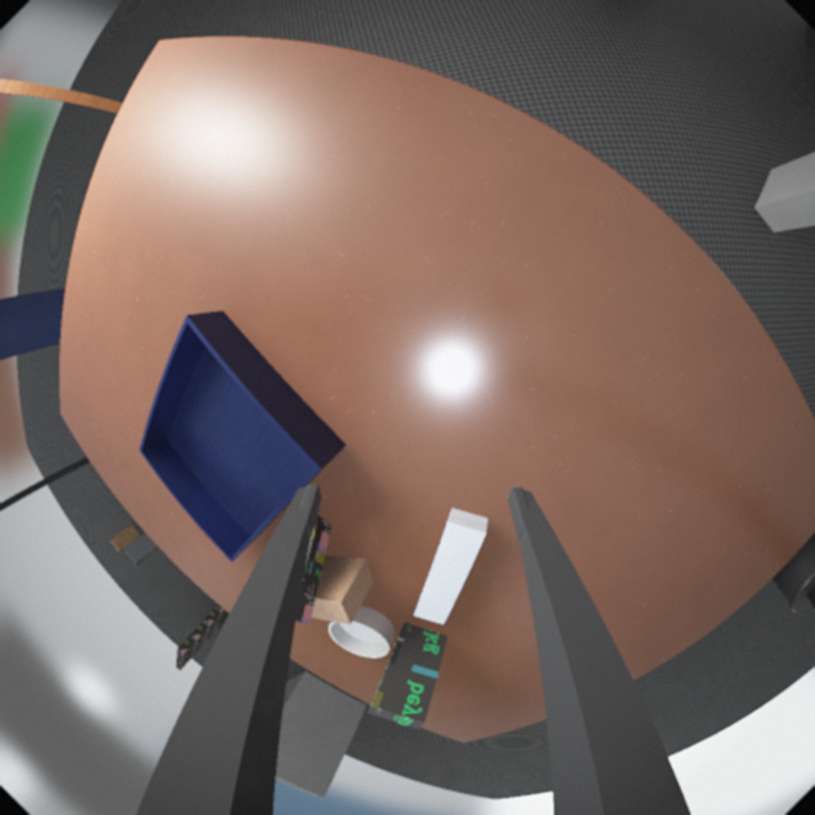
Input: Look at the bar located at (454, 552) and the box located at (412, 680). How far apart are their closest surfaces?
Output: approximately 1.7 inches
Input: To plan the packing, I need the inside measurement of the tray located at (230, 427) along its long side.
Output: approximately 7.2 inches
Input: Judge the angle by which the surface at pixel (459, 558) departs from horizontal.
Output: approximately 0 deg
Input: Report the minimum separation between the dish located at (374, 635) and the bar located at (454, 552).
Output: approximately 2.1 inches
